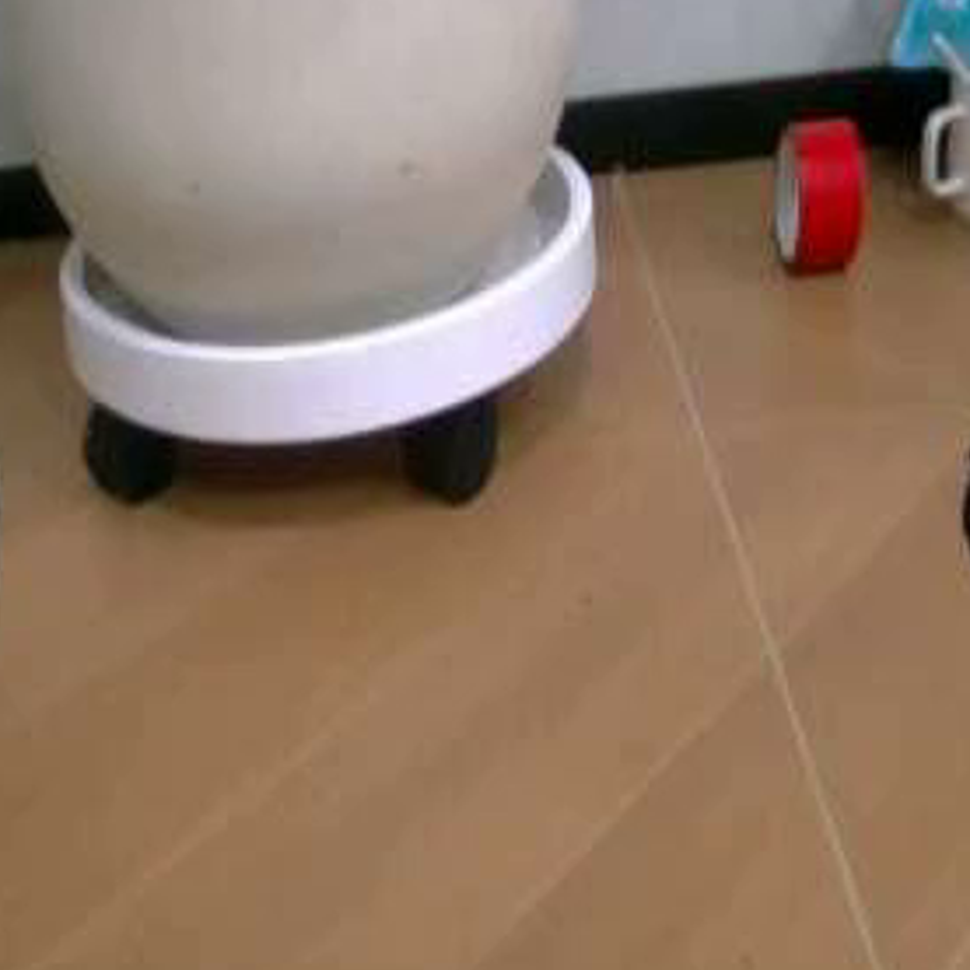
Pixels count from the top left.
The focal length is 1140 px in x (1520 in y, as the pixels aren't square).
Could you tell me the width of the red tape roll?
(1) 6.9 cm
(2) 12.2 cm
1
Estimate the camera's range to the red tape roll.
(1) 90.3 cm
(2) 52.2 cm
1
